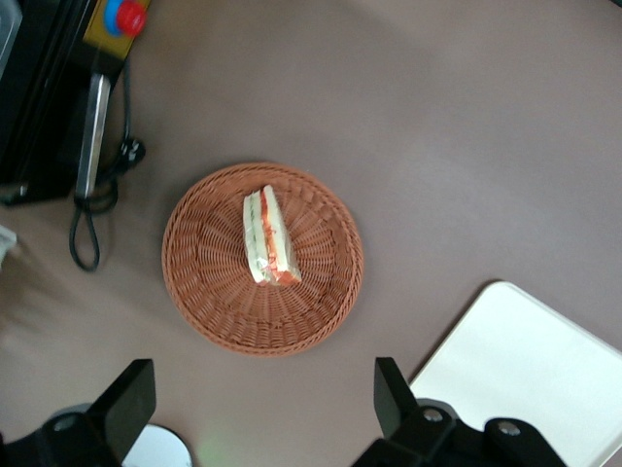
Input: Judge whether point (102,162) lies more than 80 cm away from the camera.
Output: no
Input: Which of these is closer to the viewer: point (510,75) or point (64,361)?
Output: point (510,75)
Input: I'd like to know the distance between point (217,247) and point (537,313).
Output: approximately 52.8 cm
Input: Depth-wise, point (149,395) or point (537,313): which comes first?
Output: point (149,395)
Input: How far off is point (217,247) from whoever took this picture?
Output: approximately 59.4 cm
Input: does point (405,188) exceed 30 cm in distance from the camera
Output: yes
Input: How far is point (64,361) to point (149,395)?
Output: approximately 65.9 cm
